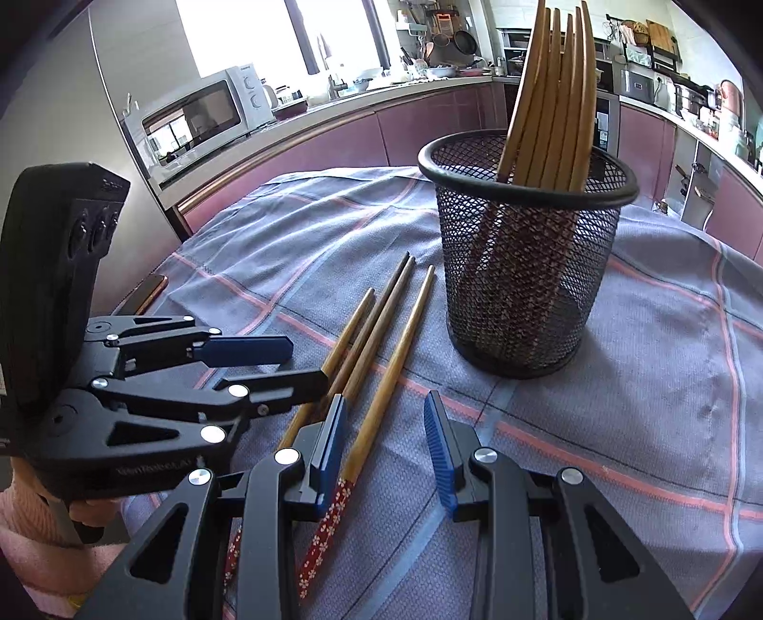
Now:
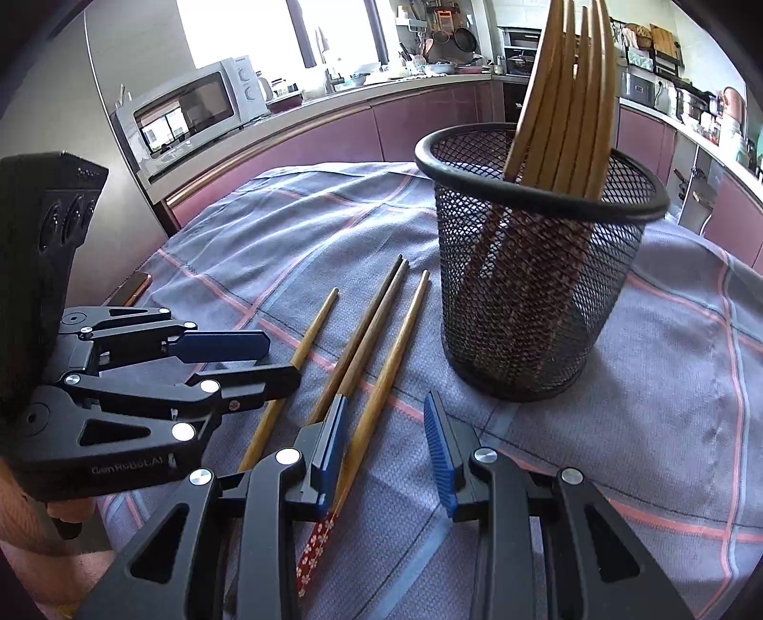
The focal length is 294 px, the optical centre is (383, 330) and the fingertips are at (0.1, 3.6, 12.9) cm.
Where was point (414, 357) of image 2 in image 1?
[422, 342]
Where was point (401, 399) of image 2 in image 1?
[411, 379]
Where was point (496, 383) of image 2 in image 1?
[496, 361]
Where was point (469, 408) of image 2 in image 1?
[473, 385]
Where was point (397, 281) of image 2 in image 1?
[405, 275]
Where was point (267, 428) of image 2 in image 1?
[299, 421]
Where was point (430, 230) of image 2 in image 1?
[435, 229]
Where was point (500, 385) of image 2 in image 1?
[501, 363]
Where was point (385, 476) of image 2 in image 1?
[397, 447]
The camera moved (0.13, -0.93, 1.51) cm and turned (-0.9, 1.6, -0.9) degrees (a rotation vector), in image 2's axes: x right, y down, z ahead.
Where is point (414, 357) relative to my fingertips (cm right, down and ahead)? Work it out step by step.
In image 1: (422, 342)
Lens distortion: small
With the camera's turn undone = (422, 342) rotated by (0.9, -1.6, 0.9) degrees = (413, 338)
Parallax in y = 338 - 357 = -19 px
Pixels from centre = 338 - 330 = 8 px
Depth = (focal length * move down - pixels from centre * move ahead) / parallax = (294 * (-0.93) - 8 * 1.51) / (-19) = (-273.42 - 12.08) / (-19) = -285.5 / (-19) = 15.0 cm
Right of the camera = (x - centre x) * depth / focal length = (414 - 383) * 15.0 / 294 = 1.6 cm
Down from the camera = (y - centre y) * depth / focal length = (357 - 330) * 15.0 / 294 = 1.4 cm
Offset = (right, down, depth) - fingertips = (1.6, 1.4, 15.0) - (0.1, 3.6, 12.9) = (1.5, -2.2, 2.1) cm
Between the fingers? no
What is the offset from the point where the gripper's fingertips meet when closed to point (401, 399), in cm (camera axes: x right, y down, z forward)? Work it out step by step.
In image 1: (411, 379)
Lens distortion: small
With the camera's turn undone = (411, 379) rotated by (0.9, -1.6, 0.9) degrees = (402, 375)
Parallax in y = 375 - 399 = -24 px
Pixels from centre = 375 - 330 = 45 px
Depth = (focal length * move down - pixels from centre * move ahead) / parallax = (294 * (-0.93) - 45 * 1.51) / (-24) = (-273.42 - 67.95) / (-24) = -341.37 / (-24) = 14.2 cm
Right of the camera = (x - centre x) * depth / focal length = (401 - 383) * 14.2 / 294 = 0.9 cm
Down from the camera = (y - centre y) * depth / focal length = (399 - 330) * 14.2 / 294 = 3.3 cm
Offset = (right, down, depth) - fingertips = (0.9, 3.3, 14.2) - (0.1, 3.6, 12.9) = (0.8, -0.3, 1.3) cm
Between the fingers? maybe
